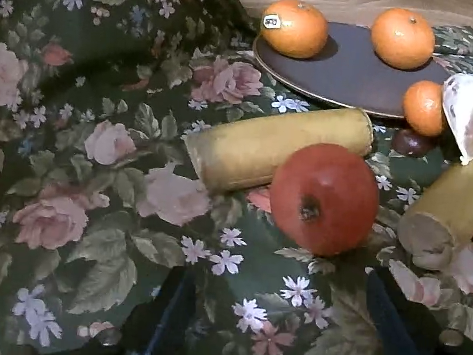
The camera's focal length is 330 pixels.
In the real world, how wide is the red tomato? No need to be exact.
about 2 inches

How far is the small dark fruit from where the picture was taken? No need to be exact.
about 8 inches

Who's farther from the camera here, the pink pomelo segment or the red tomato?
the pink pomelo segment

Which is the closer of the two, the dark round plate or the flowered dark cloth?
the flowered dark cloth

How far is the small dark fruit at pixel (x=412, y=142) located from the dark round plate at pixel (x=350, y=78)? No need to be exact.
about 4 inches

